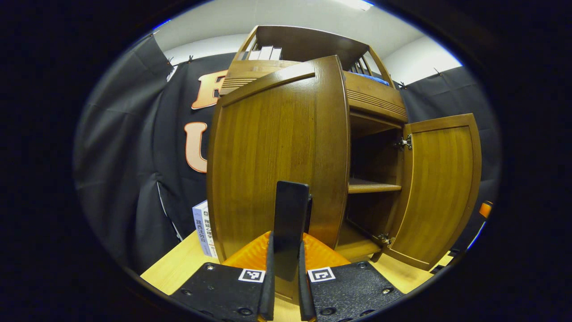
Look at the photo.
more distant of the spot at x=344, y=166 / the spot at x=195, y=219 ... The spot at x=195, y=219
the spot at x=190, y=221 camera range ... 73 centimetres
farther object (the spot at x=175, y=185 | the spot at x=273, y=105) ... The spot at x=175, y=185
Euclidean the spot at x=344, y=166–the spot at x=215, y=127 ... 26 centimetres
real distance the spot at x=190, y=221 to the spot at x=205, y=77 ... 107 centimetres
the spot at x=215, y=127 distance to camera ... 26 centimetres
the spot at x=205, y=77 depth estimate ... 64 centimetres
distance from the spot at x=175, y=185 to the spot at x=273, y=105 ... 86 centimetres
